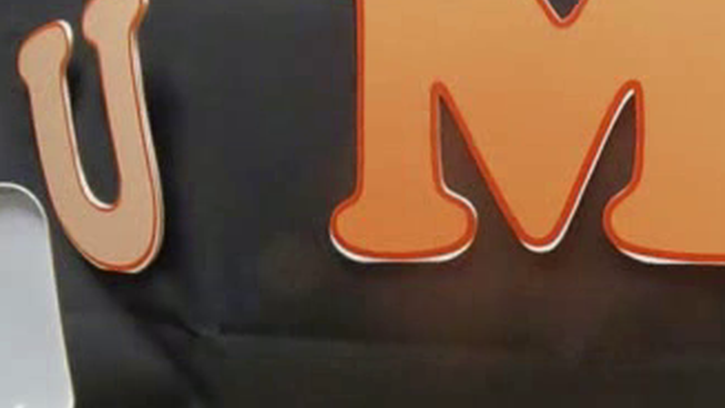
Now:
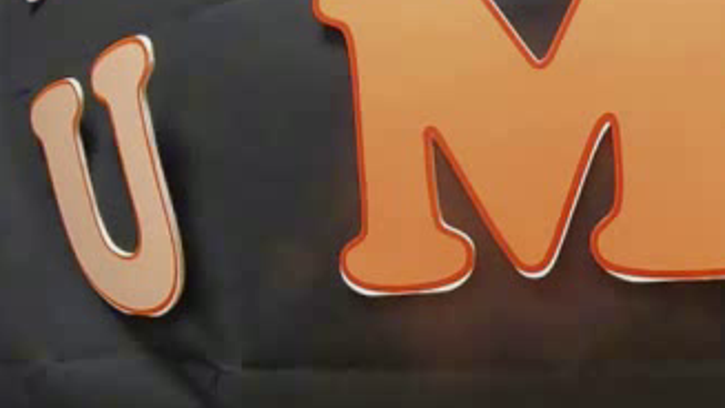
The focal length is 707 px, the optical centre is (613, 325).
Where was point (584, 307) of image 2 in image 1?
[591, 286]
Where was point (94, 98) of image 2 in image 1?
[84, 41]
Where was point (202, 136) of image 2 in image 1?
[194, 83]
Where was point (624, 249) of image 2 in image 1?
[639, 227]
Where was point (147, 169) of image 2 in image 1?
[132, 116]
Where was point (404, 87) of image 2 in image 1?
[413, 40]
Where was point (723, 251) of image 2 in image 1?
out of view
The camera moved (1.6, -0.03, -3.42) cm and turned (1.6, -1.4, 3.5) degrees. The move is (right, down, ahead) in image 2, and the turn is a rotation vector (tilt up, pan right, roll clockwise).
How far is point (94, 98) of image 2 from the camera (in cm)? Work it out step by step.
Same point in image 1: (84, 41)
Lens distortion: too large to triangulate
Depth by eye ≈ 53.4 cm
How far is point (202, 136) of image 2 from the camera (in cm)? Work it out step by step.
Same point in image 1: (194, 83)
Lens distortion: too large to triangulate
Depth by eye ≈ 54.0 cm
